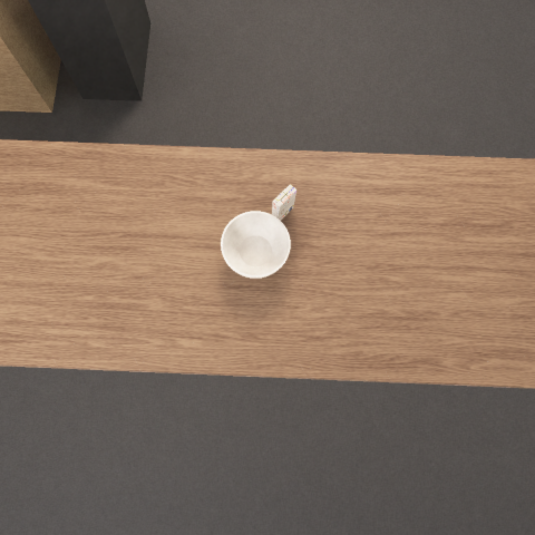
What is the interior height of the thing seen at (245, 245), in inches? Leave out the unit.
2.1
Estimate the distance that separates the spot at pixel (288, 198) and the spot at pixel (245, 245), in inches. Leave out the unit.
6.1
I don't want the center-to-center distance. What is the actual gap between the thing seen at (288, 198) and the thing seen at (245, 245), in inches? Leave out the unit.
0.3
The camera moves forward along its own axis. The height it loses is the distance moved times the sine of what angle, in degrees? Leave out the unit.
74
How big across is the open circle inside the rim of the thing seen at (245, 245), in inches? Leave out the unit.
5.7
